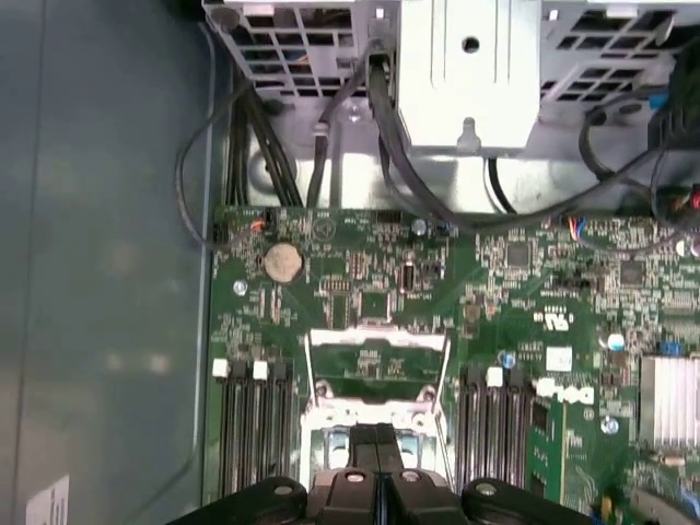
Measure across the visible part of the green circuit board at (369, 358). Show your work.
Actual size ≈ 22.4 cm
Edges: (209, 354), (639, 365)
Apparent size = √((639 − 209)² + (365 − 354)²) = 430 px
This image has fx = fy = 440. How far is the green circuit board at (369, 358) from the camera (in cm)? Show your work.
Distance from the camera = focal length × actual size ÷ apparent size = 440 × 22.4 ÷ 430 = 22.9 cm
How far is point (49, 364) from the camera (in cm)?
12.3
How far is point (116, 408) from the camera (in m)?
0.16
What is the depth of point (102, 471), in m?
0.15
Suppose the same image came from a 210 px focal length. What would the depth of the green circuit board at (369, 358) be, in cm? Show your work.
Distance from the camera = focal length × actual size ÷ apparent size = 210 × 22.4 ÷ 430 = 10.9 cm
